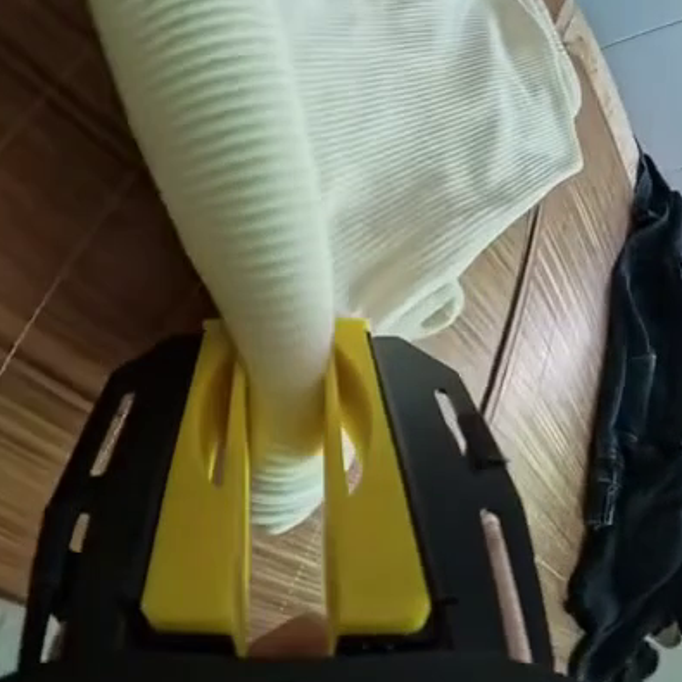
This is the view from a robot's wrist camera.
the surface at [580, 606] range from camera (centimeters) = 59.3
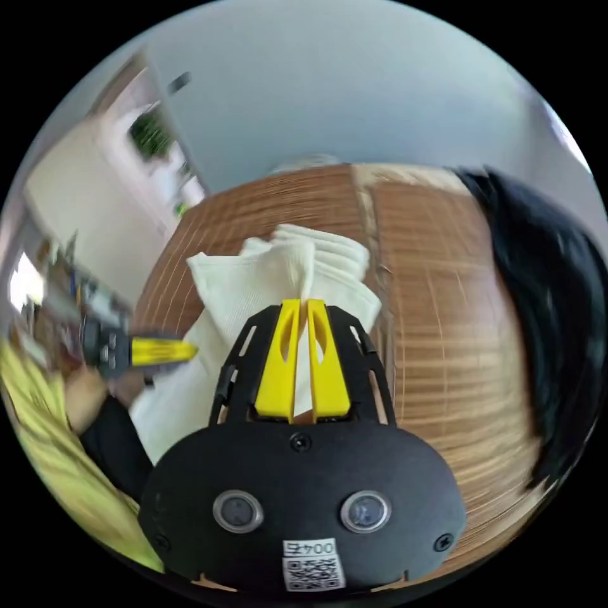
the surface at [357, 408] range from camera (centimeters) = 5.9
